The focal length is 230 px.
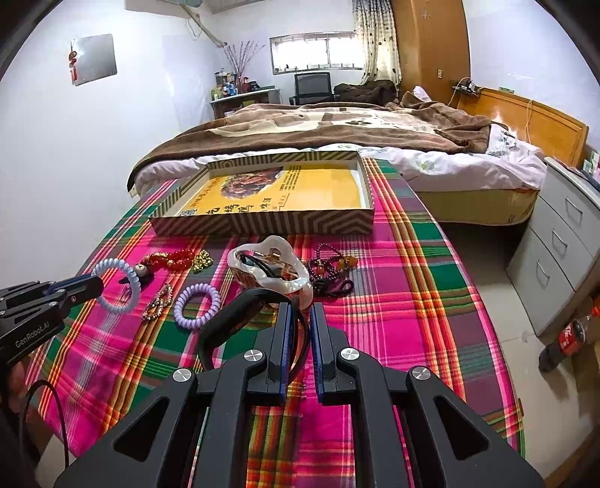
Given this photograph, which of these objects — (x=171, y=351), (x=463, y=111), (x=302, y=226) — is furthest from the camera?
(x=463, y=111)

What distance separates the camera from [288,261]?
200 mm

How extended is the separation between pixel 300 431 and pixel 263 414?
0.028 meters

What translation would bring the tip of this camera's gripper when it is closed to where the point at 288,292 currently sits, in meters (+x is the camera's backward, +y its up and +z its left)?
(-0.044, 0.006, 0.009)

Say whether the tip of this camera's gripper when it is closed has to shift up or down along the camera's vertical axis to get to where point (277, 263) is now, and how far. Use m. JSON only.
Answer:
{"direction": "up", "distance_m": 0.026}

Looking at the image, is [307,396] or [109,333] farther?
[109,333]

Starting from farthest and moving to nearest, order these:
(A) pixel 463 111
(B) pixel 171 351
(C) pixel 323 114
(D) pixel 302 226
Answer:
(A) pixel 463 111 > (C) pixel 323 114 > (D) pixel 302 226 > (B) pixel 171 351

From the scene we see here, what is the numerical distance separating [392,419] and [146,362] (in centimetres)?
21.0

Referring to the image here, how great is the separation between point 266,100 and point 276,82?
1.229ft

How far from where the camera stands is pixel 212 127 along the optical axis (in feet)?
3.412

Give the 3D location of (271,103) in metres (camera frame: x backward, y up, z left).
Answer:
(-2.245, 1.707, 0.306)

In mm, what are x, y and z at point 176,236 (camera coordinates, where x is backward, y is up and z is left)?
(-313, 23, 183)

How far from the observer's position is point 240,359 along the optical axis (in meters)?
0.072

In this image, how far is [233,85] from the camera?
7.197 feet

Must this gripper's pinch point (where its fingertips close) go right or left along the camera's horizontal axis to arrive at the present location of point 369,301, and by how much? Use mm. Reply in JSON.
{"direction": "right", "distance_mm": 62}

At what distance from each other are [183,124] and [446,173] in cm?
222.1

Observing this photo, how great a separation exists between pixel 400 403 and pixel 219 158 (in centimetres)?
84.9

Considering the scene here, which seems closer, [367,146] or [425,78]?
[367,146]

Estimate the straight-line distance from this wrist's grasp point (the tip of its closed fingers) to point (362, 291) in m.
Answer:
0.097

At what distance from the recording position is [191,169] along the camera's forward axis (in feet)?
2.450

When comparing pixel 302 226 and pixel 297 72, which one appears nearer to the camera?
pixel 302 226

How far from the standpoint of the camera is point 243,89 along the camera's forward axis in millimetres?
2261

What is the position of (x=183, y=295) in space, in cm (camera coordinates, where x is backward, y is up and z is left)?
(-21.5, -4.5, 11.8)

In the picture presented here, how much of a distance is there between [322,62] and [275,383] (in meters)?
3.159

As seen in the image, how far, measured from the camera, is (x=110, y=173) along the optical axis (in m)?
1.104

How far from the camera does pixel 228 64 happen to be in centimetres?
211.6

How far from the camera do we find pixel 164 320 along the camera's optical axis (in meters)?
0.198
